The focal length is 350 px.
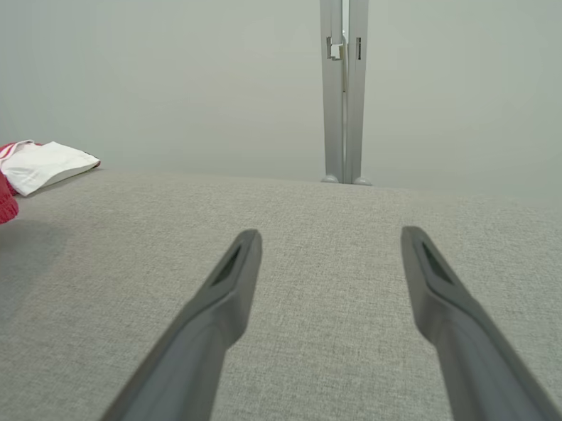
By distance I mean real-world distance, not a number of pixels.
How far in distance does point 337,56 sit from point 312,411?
578 mm

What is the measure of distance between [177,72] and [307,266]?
23.67 inches

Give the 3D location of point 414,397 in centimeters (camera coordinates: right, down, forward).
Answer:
(7.1, 10.0, 17.9)

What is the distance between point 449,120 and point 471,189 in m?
0.144

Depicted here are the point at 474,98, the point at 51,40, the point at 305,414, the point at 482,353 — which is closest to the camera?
the point at 482,353

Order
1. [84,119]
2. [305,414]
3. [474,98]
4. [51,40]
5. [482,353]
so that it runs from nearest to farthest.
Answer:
[482,353]
[305,414]
[474,98]
[51,40]
[84,119]

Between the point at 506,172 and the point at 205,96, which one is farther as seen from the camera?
the point at 205,96

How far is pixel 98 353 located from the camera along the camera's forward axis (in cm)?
22.9

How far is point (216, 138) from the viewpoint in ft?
2.550

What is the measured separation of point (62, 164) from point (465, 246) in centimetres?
49.8

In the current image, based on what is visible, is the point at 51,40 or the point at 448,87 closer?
the point at 448,87

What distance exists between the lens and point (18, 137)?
3.194 ft

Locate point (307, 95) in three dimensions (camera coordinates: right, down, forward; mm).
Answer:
(52, -217, 663)

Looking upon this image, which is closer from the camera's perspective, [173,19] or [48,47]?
[173,19]

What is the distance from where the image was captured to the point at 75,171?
50.1 cm

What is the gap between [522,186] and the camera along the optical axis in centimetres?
60.6

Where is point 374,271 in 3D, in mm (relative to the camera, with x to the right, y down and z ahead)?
(72, 47, 264)

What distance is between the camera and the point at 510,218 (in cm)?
31.9

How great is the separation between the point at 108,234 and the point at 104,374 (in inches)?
6.27

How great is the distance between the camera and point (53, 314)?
10.31 inches

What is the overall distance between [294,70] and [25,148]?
1.445 feet

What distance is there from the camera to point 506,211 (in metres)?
0.333

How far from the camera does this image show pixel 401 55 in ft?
1.883
